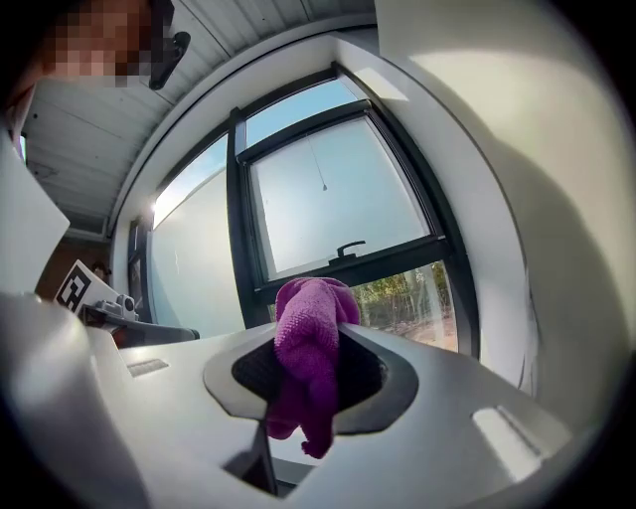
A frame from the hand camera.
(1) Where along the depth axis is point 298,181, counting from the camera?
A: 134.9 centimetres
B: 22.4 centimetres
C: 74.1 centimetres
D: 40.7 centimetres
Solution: C
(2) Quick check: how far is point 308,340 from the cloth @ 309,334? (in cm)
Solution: 0.3 centimetres
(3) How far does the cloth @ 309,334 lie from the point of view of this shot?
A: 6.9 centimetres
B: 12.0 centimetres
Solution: A
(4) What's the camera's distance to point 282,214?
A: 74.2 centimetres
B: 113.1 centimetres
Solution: A
